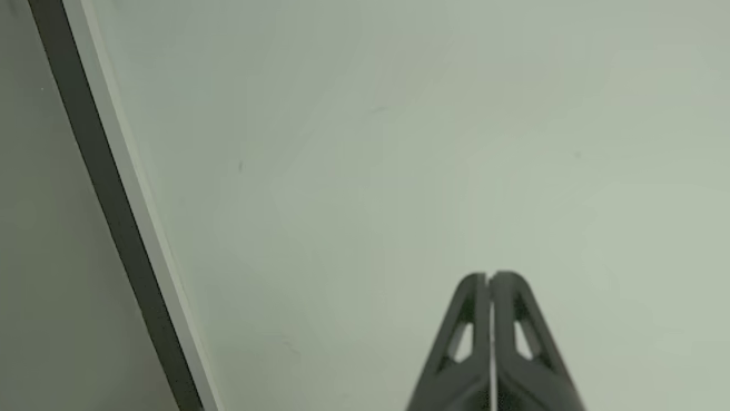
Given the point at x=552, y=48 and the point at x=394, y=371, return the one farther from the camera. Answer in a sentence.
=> It's the point at x=394, y=371.
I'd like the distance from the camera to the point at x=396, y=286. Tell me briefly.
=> About 0.750 m from the camera.
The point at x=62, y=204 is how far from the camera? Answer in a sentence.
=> Its depth is about 0.733 m.
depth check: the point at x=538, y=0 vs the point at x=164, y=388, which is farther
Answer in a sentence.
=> The point at x=164, y=388 is further.
